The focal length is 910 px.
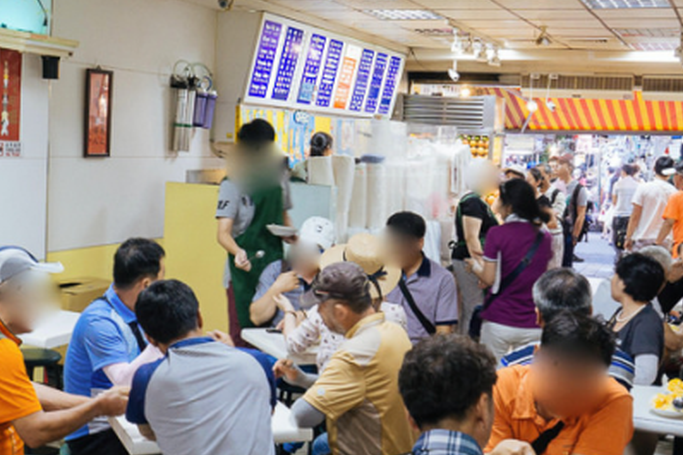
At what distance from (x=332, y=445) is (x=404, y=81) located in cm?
941

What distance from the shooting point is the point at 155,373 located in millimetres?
2636

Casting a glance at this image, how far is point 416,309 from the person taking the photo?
449 centimetres

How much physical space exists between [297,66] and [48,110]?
325 cm

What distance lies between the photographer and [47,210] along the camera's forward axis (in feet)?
21.0

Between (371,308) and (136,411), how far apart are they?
2.91 feet

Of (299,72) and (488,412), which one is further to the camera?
(299,72)

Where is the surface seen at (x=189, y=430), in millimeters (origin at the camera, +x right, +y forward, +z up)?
(-438, 2609, -583)

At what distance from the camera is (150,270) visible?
359 cm

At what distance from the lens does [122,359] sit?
138 inches

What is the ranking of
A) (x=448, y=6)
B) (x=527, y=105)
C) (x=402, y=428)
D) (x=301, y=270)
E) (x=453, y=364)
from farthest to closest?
(x=527, y=105)
(x=448, y=6)
(x=301, y=270)
(x=402, y=428)
(x=453, y=364)

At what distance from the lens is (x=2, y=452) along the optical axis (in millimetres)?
2913

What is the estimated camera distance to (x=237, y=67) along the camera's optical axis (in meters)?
8.26

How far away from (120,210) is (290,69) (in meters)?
2.57

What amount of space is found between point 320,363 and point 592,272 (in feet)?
29.6

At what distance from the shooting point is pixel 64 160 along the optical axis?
259 inches

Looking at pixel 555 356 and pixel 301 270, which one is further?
pixel 301 270

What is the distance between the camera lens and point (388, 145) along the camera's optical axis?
7.06 m

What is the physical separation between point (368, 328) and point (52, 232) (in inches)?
159

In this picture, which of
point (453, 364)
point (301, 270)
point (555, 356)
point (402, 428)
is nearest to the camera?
point (453, 364)

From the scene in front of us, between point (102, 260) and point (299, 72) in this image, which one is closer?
point (102, 260)

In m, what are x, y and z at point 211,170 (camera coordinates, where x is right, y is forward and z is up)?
(-1.08, 7.56, 0.47)

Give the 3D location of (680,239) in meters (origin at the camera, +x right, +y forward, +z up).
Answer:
(2.97, 8.02, -0.11)
